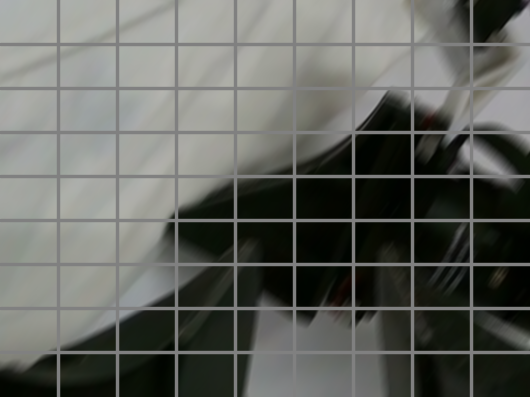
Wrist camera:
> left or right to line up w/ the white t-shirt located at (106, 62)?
Left
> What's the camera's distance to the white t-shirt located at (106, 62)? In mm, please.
Approx. 260 millimeters
